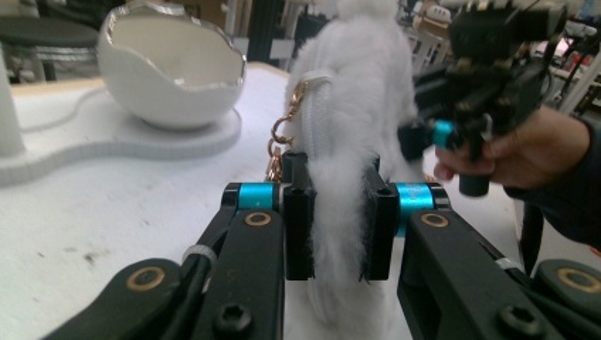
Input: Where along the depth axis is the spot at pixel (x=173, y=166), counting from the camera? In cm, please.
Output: 28.3 cm
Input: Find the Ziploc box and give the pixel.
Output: I'd need a view that shows the Ziploc box, and this one doesn't.
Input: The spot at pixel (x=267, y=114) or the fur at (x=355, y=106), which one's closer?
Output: The fur at (x=355, y=106)
